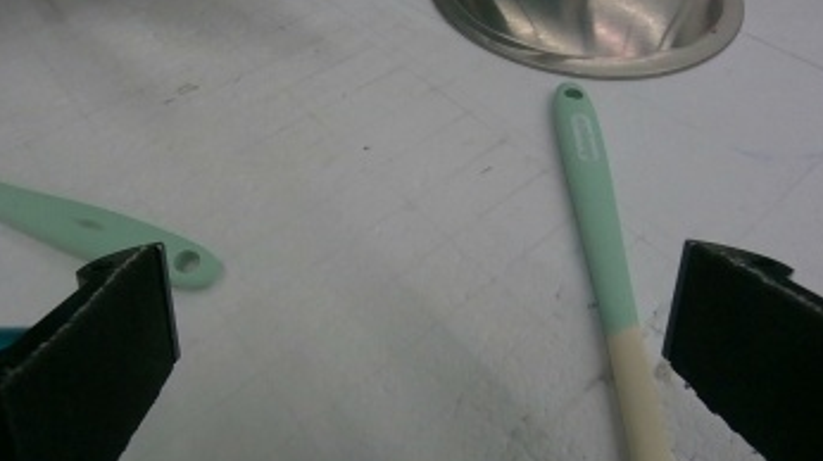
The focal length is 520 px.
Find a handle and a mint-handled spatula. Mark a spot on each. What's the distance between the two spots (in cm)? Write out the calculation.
Handle: pixel (576, 122), depth ≈ 18.8 cm
Mint-handled spatula: pixel (89, 231), depth ≈ 16.2 cm
Difference in the image plane ≈ 16.9 cm
Depth difference = 18.8 - 16.2 = 2.6 cm
Total distance = sqrt(difference in the image plane^2 + depth difference^2) = sqrt(16.9^2 + 2.6^2) = 17.1 cm
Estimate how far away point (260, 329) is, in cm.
15.0
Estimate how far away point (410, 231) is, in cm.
16.9
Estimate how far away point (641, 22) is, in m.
0.223
